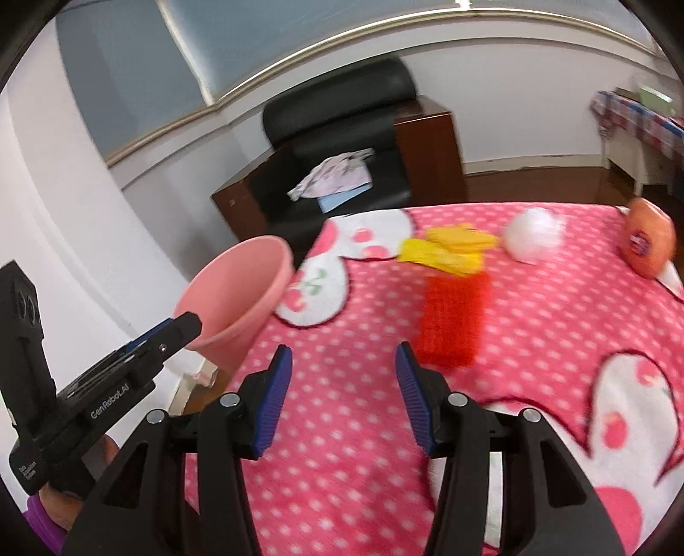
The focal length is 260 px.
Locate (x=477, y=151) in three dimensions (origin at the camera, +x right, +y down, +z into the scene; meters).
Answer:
(0.783, -0.758, 1.257)

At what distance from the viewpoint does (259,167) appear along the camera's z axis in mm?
940

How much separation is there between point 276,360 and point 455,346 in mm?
133

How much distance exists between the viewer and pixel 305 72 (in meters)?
1.07

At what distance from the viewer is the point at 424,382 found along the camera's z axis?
0.09m

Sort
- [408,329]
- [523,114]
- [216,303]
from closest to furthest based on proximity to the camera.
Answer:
[408,329], [216,303], [523,114]

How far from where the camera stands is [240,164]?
1.50 metres

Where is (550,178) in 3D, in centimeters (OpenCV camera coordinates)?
(118.1, -58.4, 106.7)

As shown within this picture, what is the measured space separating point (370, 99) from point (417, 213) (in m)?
1.01

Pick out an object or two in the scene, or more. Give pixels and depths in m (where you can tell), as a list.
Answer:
- white crumpled ball (535, 238): 0.198 m
- orange packet (648, 238)

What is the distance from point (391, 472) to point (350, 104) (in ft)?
4.37

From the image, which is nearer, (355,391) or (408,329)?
(355,391)

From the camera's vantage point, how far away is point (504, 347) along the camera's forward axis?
0.603ft

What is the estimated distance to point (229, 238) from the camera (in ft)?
4.73

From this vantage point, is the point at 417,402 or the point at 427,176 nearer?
the point at 417,402

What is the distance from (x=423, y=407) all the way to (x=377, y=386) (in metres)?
0.14

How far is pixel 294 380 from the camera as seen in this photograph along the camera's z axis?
0.795ft

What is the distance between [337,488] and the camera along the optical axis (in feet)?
0.49
